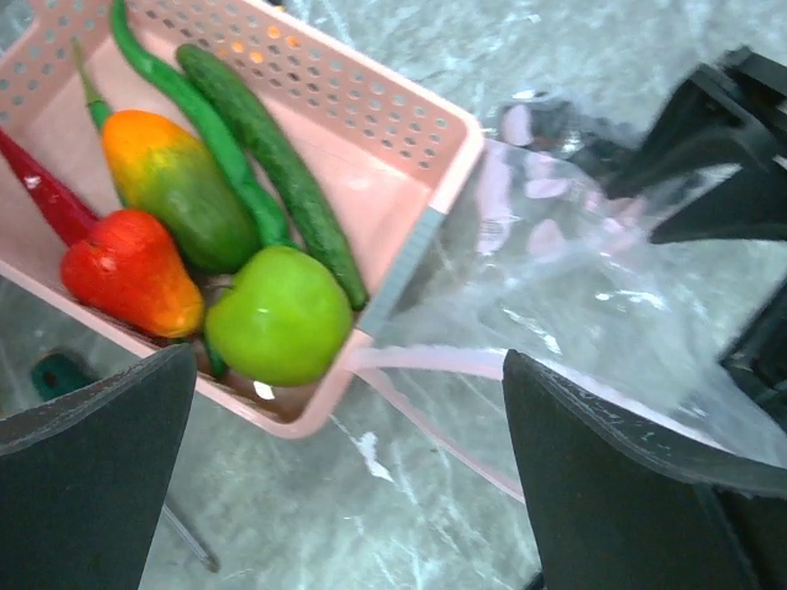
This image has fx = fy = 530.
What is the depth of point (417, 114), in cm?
32.5
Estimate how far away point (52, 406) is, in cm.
9.8
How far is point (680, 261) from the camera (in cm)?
39.0
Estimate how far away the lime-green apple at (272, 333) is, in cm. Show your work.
Physical span ≈ 7.3 cm
Edges: (242, 373), (324, 266)
Span in the image = √((324 - 242)² + (373 - 266)²) = 135 px
Depth = focal length · physical span / span in the image = 530 · 7.3 / 135 = 28.7 cm
